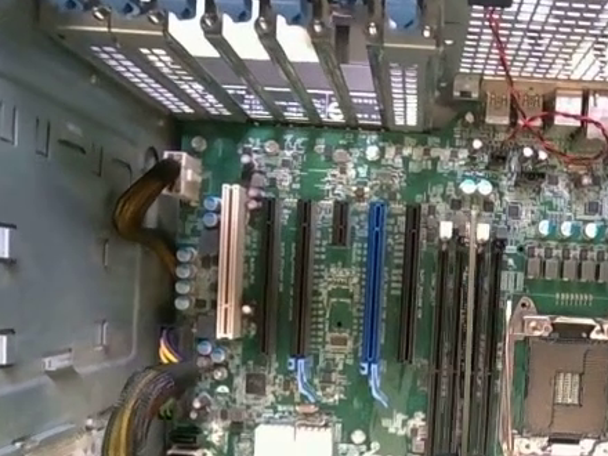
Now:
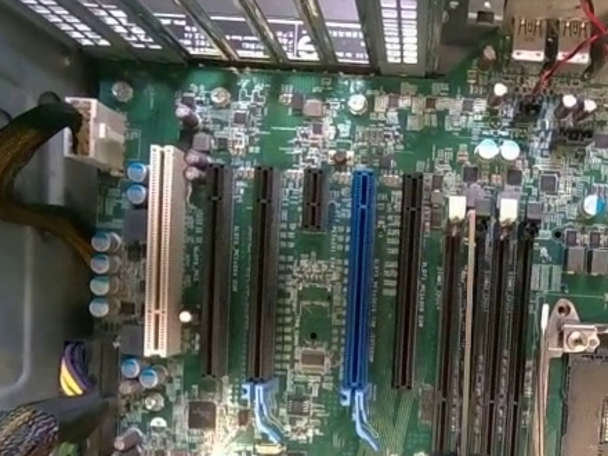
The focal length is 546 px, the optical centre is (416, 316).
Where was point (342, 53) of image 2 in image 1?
[361, 114]
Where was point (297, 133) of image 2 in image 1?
[328, 174]
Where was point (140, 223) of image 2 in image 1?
[211, 240]
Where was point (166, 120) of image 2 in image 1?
[231, 165]
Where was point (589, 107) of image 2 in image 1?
[542, 156]
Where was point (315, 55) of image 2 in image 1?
[341, 117]
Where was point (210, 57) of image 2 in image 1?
[264, 118]
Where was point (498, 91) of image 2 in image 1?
[475, 145]
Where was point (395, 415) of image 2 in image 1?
[400, 383]
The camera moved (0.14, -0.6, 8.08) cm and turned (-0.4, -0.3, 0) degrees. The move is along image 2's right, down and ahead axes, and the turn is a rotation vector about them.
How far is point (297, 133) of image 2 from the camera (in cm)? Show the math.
In image 1: (328, 174)
Lens distortion: small
With the camera's turn undone = (328, 174) rotated by (0.4, 0.3, 0) degrees = (331, 170)
Disparity in y = 170 - 133 = 37 px
Pixels from centre = 170 - 316 = -146 px
Depth = (focal length × move down - pixels from centre × move ahead) / disparity = (546 × (-0.6) - (-146) × 8.08) / 37 = (-327.6 - (-1179.68)) / 37 = 852.08 / 37 = 23.0 cm
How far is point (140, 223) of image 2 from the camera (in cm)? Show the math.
In image 1: (211, 240)
Lens distortion: small
With the camera's turn undone = (211, 240) rotated by (0.4, 0.3, 0) degrees = (214, 236)
Disparity in x = 214 - 140 = 74 px
Pixels from centre = 214 - 416 = -202 px
Depth = (focal length × move right - pixels from centre × move ahead) / disparity = (546 × 0.14 - (-202) × 8.08) / 74 = (76.44 - (-1632.16)) / 74 = 1708.6 / 74 = 23.1 cm
